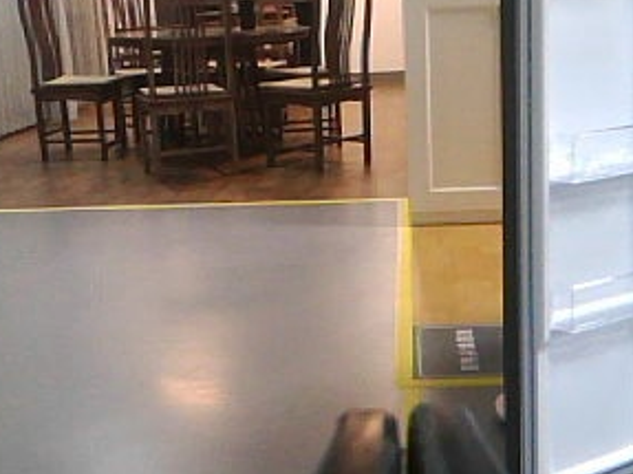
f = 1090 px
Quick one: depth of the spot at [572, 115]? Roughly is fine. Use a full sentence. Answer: Along the camera's viewing axis, the spot at [572, 115] is 185 centimeters out.
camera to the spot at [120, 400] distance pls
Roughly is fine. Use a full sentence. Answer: The distance from the camera to the spot at [120, 400] is 282 centimeters.
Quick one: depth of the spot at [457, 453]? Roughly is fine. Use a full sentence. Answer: The z-distance from the camera to the spot at [457, 453] is 10 centimeters.
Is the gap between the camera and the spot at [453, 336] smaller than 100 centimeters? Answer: No
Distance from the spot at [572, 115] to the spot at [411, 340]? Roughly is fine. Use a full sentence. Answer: The Euclidean distance from the spot at [411, 340] to the spot at [572, 115] measures 137 centimeters.
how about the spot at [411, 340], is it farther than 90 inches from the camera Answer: Yes
